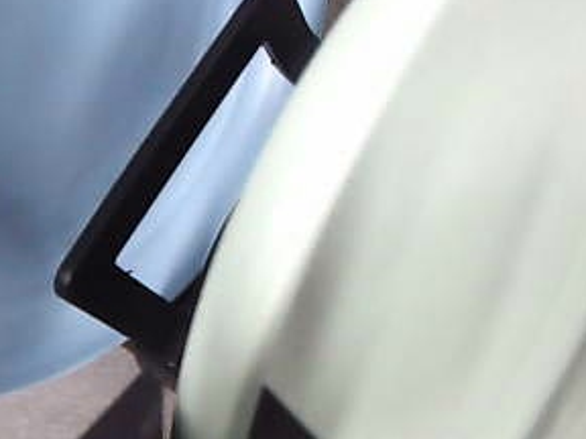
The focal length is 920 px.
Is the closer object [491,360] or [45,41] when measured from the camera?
[491,360]

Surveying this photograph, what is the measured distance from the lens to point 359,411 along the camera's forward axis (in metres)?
0.16

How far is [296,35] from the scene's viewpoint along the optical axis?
10.69 inches

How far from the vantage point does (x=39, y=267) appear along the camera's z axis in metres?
0.27

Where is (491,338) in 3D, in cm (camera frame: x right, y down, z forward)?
(3.7, 2.2, 17.9)

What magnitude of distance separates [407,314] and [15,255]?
0.14 m

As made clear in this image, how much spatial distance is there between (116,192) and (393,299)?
10.7 cm

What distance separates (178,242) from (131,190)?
5.2cm

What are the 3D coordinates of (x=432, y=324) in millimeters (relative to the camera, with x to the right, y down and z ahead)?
(24, 18, 162)

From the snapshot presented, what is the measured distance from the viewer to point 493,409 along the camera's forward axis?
7.54 inches

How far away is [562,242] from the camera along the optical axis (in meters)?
0.18

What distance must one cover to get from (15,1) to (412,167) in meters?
0.14

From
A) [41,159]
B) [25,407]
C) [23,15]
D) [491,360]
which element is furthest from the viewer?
[25,407]

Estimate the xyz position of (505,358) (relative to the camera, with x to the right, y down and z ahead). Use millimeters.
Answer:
(41, 27, 187)

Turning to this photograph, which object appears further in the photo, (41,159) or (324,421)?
(41,159)

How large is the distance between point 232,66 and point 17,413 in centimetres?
14.4

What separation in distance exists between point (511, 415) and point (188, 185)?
12.9 cm

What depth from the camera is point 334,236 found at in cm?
13.3

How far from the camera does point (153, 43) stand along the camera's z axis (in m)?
0.27

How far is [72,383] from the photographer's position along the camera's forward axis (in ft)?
1.00

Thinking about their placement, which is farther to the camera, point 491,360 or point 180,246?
point 180,246

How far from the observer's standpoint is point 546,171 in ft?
0.55

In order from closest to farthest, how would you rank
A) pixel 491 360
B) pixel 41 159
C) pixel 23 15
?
pixel 491 360 < pixel 23 15 < pixel 41 159
